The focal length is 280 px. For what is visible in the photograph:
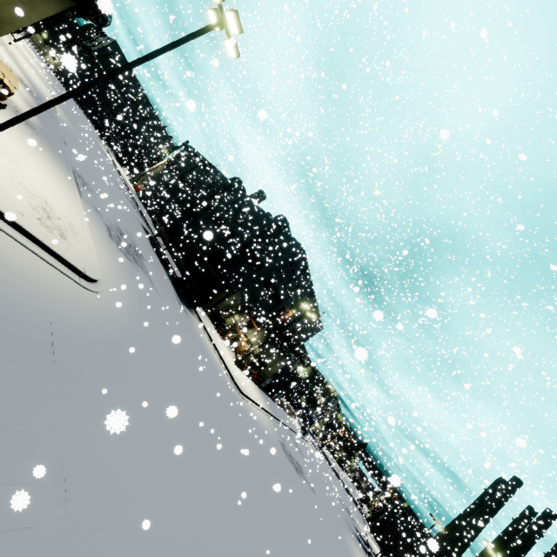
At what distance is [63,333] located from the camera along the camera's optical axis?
7043mm

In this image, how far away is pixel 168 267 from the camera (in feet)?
104

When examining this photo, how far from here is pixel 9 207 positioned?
7.95m

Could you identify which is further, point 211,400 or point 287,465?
point 287,465

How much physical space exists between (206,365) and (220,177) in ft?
130

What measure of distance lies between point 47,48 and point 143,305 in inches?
3018

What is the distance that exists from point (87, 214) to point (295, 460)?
1081 inches

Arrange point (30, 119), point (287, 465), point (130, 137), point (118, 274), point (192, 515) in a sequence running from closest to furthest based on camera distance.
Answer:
1. point (192, 515)
2. point (118, 274)
3. point (30, 119)
4. point (287, 465)
5. point (130, 137)

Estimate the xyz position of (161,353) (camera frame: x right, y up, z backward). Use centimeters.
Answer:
(-524, -337, -1248)

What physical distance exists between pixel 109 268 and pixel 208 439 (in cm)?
899

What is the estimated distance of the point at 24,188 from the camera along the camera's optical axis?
31.8ft

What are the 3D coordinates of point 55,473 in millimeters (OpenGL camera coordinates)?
(-3657, -3201, -4562)

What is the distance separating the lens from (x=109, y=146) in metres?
71.2

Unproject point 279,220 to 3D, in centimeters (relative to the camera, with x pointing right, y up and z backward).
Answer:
(18, 794, -3822)

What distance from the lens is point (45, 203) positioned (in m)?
10.5

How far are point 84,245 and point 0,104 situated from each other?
16.9 ft

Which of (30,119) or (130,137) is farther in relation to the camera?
(130,137)

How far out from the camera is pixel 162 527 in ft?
19.5

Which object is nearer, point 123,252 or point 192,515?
point 192,515

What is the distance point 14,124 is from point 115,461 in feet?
38.3

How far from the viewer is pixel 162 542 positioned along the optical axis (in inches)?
224

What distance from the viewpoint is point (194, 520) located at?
712 centimetres

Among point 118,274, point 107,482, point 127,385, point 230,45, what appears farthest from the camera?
point 118,274
